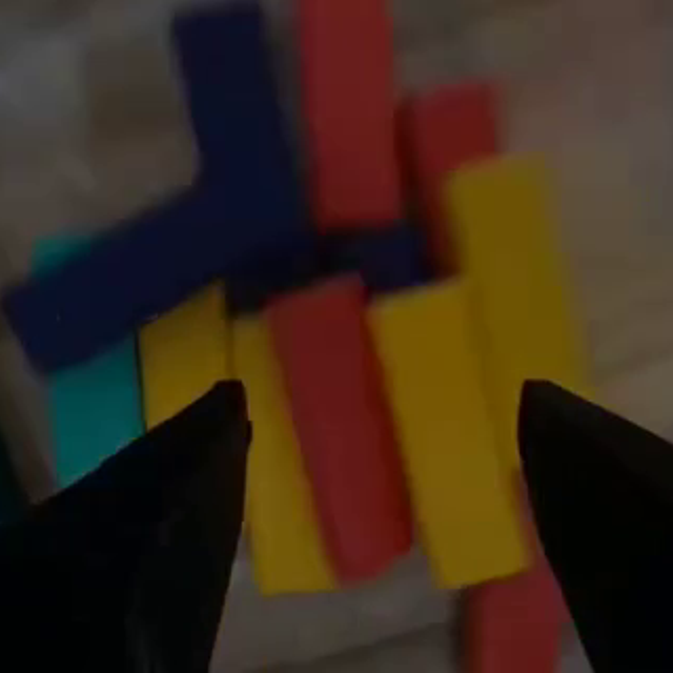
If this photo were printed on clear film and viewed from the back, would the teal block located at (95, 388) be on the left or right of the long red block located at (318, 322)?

right

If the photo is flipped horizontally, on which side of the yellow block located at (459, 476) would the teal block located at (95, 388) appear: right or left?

right

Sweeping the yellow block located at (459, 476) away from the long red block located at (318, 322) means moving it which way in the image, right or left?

right

